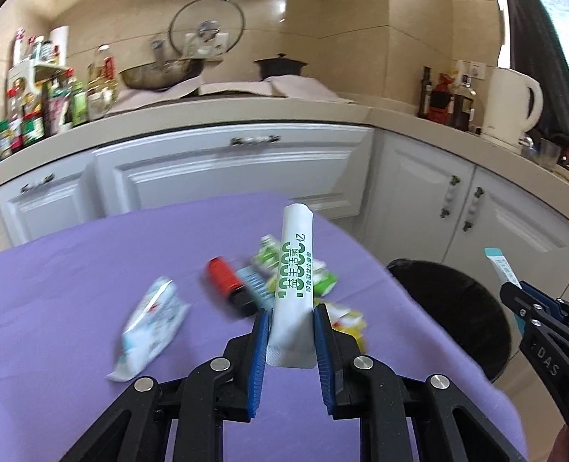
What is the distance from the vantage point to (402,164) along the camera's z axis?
68.4 cm

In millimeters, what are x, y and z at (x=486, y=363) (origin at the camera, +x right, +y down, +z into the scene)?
(322, 200, 263)

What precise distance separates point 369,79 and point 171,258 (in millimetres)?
957

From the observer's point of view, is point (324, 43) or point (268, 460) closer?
point (268, 460)

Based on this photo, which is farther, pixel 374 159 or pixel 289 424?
pixel 374 159

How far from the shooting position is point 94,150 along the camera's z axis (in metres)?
0.456

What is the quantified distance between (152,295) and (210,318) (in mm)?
57

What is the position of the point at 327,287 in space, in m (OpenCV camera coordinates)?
(0.042, 0.055, 0.240)

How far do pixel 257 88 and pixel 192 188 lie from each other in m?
0.337

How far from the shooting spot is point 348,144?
71.0 centimetres

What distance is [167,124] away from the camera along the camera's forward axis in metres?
0.511

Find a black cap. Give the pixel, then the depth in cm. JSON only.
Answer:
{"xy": [243, 302], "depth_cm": 21.1}

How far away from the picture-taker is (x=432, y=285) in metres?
0.423

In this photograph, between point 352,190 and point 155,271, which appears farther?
point 352,190

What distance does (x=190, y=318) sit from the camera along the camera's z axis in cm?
21.0

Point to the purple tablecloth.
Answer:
(60, 290)

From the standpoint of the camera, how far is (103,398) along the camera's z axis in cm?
12.6

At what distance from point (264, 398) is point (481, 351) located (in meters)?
0.406

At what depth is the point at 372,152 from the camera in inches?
30.80
